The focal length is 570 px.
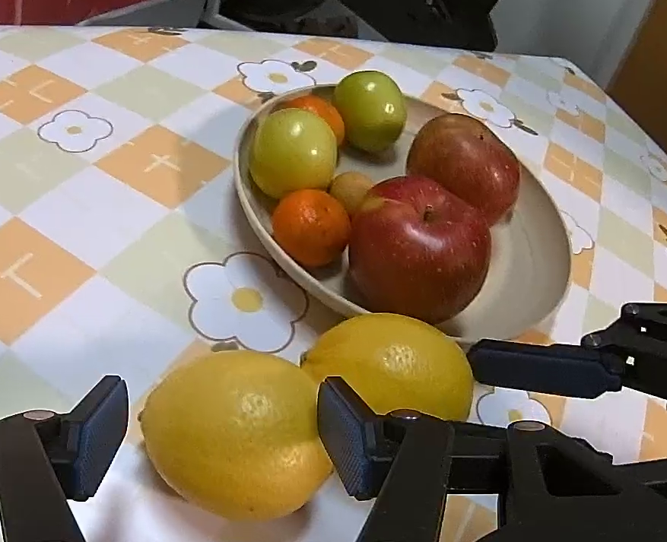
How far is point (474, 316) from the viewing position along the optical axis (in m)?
0.284

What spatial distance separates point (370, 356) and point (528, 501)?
122mm

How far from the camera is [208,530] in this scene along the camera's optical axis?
0.182 m

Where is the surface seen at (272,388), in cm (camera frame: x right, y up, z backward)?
(-1.8, -3.5, -17.0)

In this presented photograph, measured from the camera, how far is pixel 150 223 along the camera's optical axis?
267 millimetres

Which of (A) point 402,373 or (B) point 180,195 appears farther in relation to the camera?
(B) point 180,195

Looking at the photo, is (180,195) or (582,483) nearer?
(582,483)

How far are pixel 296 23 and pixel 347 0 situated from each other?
0.523 feet

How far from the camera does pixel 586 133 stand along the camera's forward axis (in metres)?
0.489

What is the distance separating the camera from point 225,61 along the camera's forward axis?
39.3 centimetres

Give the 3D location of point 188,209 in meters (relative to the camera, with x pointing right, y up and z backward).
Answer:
(-0.073, 0.031, -0.281)

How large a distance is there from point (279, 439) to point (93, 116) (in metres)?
0.240

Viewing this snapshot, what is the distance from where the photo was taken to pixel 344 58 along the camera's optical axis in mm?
447

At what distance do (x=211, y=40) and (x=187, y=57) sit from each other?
0.128 ft

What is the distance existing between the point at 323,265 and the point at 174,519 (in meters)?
0.139

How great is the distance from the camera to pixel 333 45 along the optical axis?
461mm

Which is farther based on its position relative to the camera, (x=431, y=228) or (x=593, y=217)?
(x=593, y=217)

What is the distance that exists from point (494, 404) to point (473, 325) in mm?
41

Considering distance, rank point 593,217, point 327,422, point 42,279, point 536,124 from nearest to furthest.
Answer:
point 327,422 < point 42,279 < point 593,217 < point 536,124

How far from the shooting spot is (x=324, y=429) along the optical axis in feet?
0.500

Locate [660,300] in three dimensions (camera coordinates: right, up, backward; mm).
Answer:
(234, -22, -354)

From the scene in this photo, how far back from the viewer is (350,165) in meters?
0.336

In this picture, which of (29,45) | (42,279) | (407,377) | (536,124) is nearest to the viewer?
(407,377)
